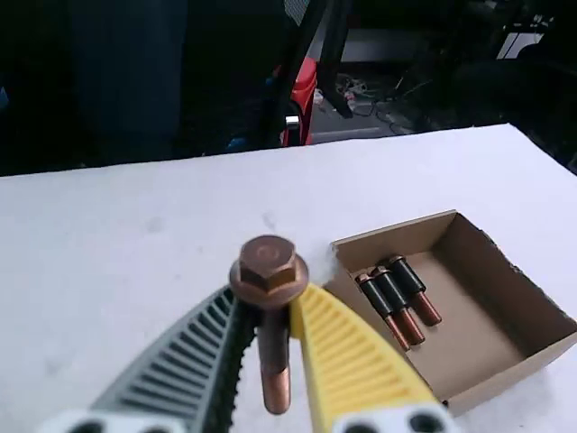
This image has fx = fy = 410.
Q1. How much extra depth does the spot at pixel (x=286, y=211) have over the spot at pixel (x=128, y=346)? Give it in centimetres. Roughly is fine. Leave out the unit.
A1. 18

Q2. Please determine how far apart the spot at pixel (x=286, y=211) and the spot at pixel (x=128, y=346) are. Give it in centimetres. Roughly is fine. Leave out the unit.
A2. 26

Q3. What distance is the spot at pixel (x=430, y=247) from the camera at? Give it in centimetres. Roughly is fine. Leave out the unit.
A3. 52

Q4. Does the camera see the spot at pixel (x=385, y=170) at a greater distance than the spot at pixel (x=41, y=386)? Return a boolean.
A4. true

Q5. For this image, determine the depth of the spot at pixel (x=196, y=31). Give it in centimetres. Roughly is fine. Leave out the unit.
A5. 64

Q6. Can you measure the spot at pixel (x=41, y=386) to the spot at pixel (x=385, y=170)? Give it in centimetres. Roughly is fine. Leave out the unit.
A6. 54

